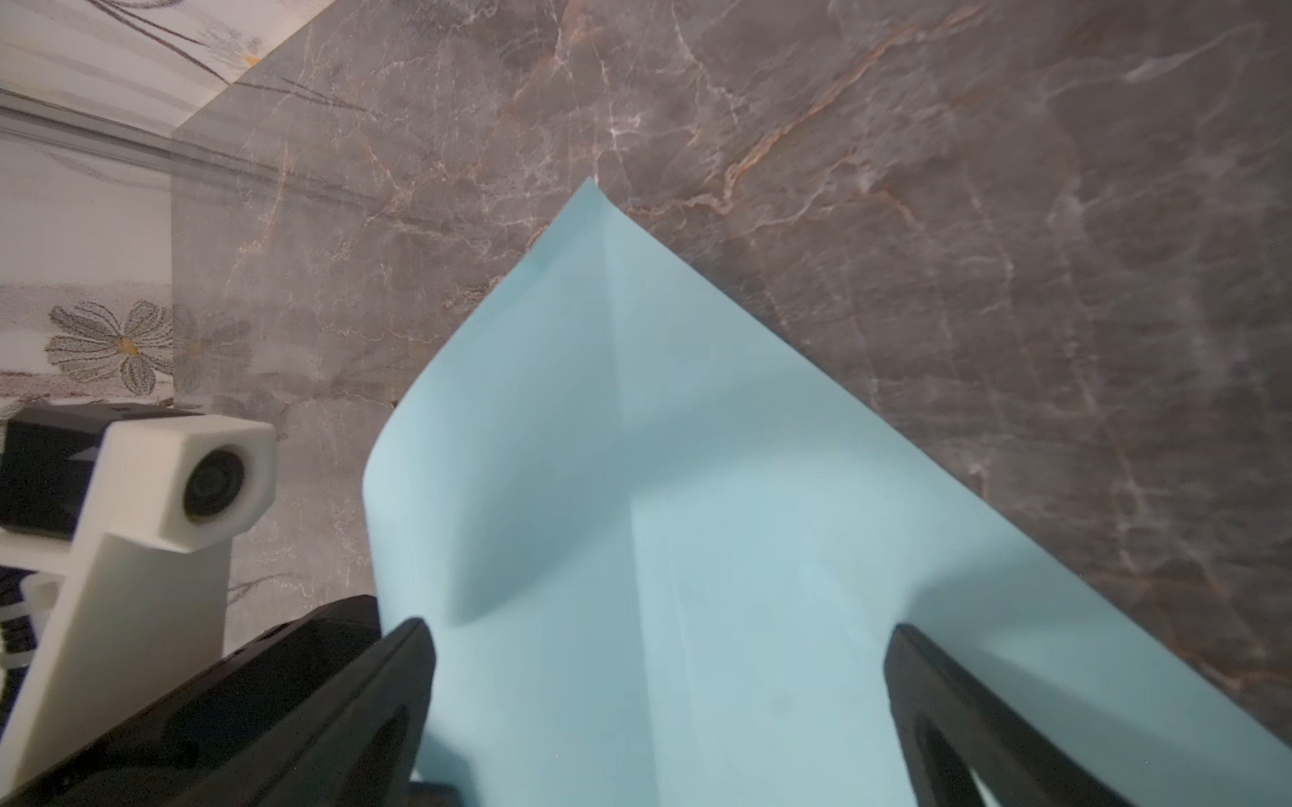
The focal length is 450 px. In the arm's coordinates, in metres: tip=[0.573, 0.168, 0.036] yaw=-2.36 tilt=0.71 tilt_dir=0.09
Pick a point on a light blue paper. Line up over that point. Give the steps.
Light blue paper: at (661, 533)
Going straight down, the gripper lands at: (707, 606)
Error right in the picture ≈ -0.013 m
Error up in the picture ≈ 0.015 m
Picture right, in the arm's axes = (cos(yaw), sin(yaw)) = (cos(-2.36), sin(-2.36)) = (-0.710, -0.704)
Picture up, in the arm's axes = (-sin(yaw), cos(yaw)) = (0.704, -0.710)
Move = error right × picture right + error up × picture up = -0.013 × (-0.710, -0.704) + 0.015 × (0.704, -0.710) = (0.020, -0.001) m
Target = tip + move = (0.573, 0.168) + (0.020, -0.001) = (0.593, 0.167) m
Length of the move = √(0.020² + (-0.001)²) = 0.02002 m
Lined up before the move (within 0.02 m)? 0.02002 ≥ 0.02, so no
